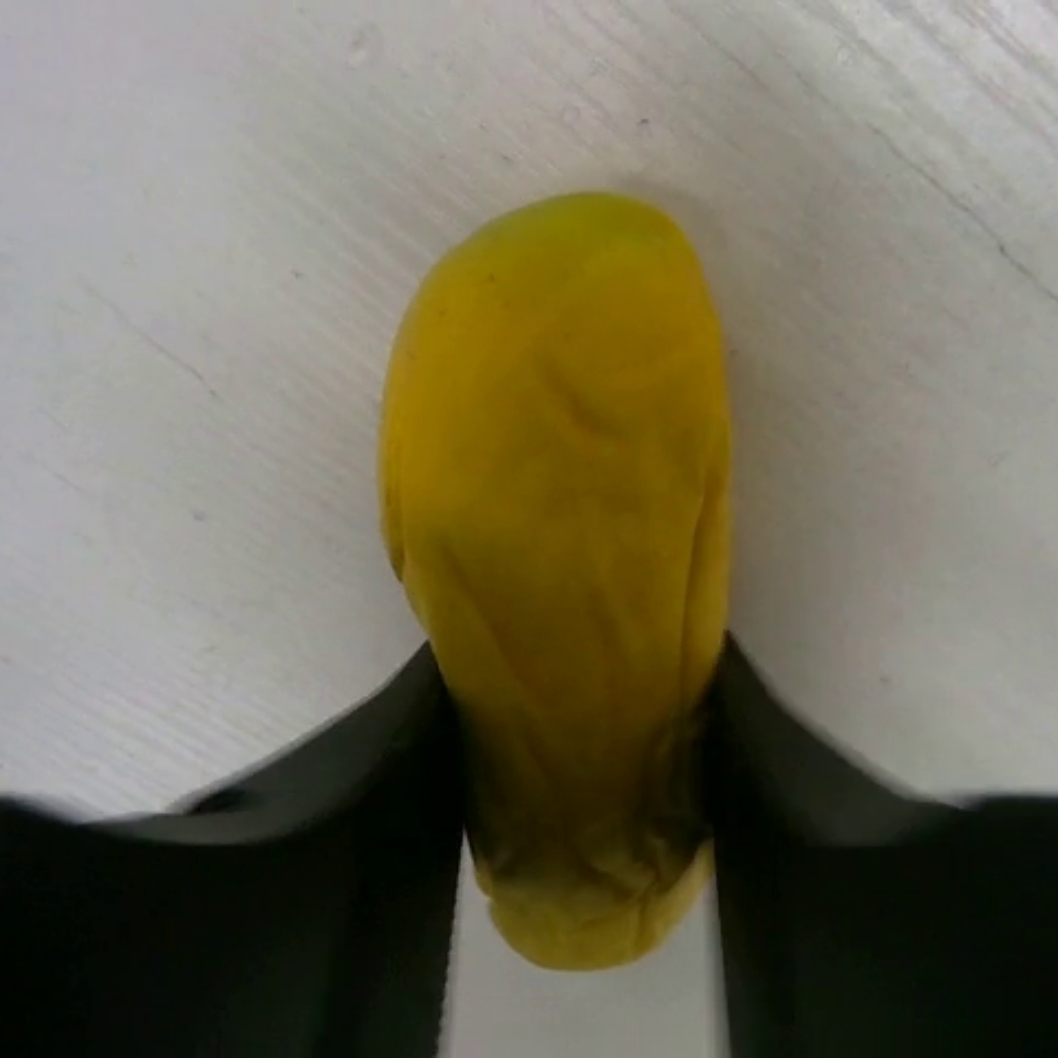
If you measured the yellow fruit with a tape, what would you get along its longest side (cm)?
Answer: The length of the yellow fruit is about 10.4 cm.
Width of the yellow fruit please. (in cm)
Answer: The span of the yellow fruit from edge to edge is 4.1 cm.
